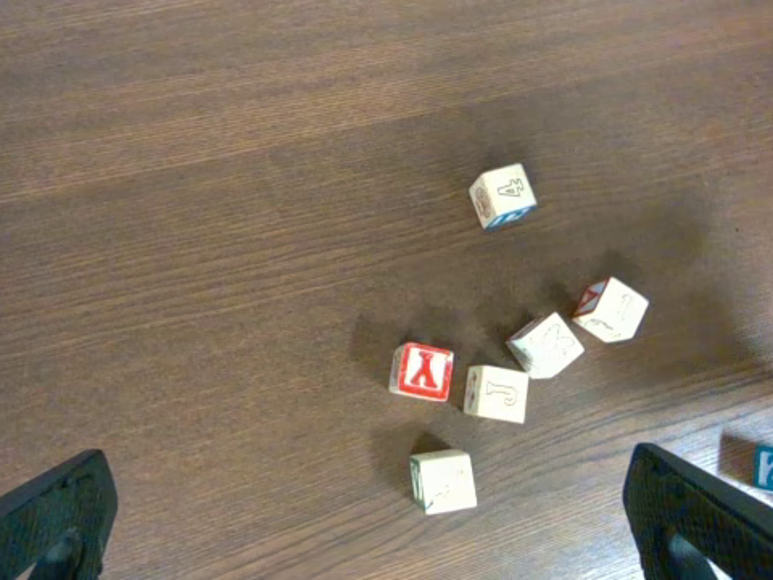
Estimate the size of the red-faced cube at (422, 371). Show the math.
Physical size: about 3.4 cm
Opposite edges: (393, 366), (449, 376)
Apparent size = sqrt((449 - 393)^2 + (376 - 366)^2) = 57 px
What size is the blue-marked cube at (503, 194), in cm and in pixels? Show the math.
Physical size: about 3.7 cm
Opposite edges: (475, 205), (528, 186)
Apparent size = sqrt((528 - 475)^2 + (205 - 186)^2) = 56 px
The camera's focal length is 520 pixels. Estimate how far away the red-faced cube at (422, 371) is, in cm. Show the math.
Distance = focal length * physical size / apparent size = 520 * 3.4 / 57 = 31.0 cm
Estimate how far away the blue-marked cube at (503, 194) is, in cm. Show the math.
Distance = focal length * physical size / apparent size = 520 * 3.7 / 56 = 34.4 cm
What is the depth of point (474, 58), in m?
0.400
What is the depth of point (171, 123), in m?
0.355
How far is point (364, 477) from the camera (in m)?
0.325
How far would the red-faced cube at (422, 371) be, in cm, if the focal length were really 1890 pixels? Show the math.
Distance = focal length * physical size / apparent size = 1890 * 3.4 / 57 = 112.7 cm
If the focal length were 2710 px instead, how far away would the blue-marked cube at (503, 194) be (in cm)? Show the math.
Distance = focal length * physical size / apparent size = 2710 * 3.7 / 56 = 179.1 cm
